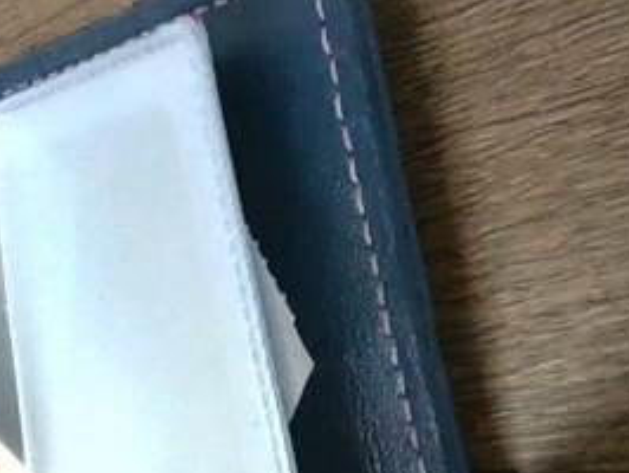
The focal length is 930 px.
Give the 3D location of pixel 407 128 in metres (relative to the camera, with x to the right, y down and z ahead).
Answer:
(0.009, -0.011, 0.093)

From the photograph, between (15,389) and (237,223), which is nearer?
(237,223)

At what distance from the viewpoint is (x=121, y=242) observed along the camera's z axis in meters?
0.096

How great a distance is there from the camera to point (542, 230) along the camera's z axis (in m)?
0.085

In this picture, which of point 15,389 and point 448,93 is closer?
point 448,93

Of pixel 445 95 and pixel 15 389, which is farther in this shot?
pixel 15 389

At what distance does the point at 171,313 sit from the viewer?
0.093m

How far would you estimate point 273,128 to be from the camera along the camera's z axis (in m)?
0.090

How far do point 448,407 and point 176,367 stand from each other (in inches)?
1.08

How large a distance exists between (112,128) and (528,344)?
0.046m

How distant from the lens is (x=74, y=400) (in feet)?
0.342

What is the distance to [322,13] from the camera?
86mm

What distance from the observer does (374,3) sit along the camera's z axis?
3.67 inches

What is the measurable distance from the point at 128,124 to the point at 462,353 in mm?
40

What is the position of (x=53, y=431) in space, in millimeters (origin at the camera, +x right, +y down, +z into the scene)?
(-29, 22, 108)

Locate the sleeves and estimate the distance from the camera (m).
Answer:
(147,363), 0.096 m

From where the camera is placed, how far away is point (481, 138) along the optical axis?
0.088m
